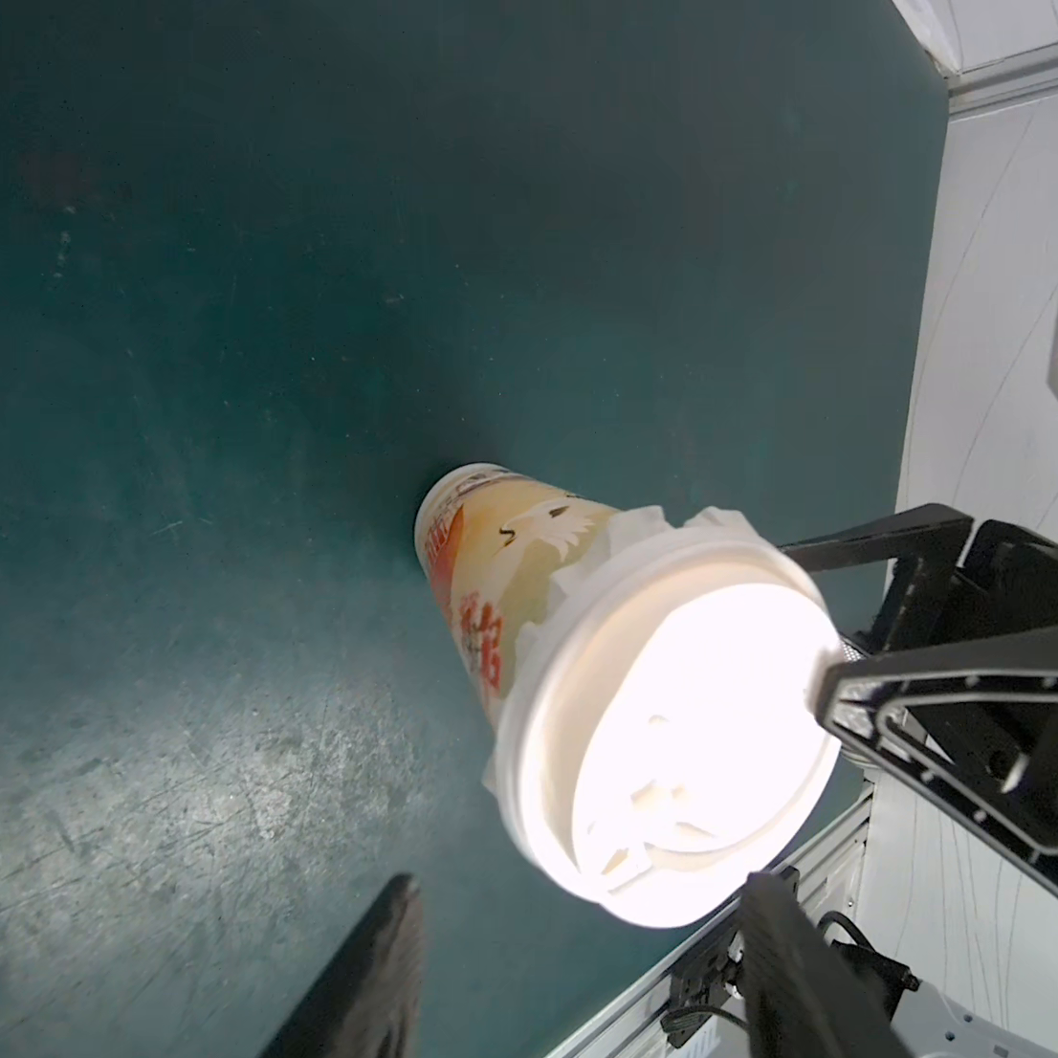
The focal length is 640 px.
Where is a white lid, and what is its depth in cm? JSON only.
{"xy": [664, 751], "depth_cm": 13.9}
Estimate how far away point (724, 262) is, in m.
0.40
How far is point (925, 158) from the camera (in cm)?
59.2
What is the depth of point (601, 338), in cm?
33.8
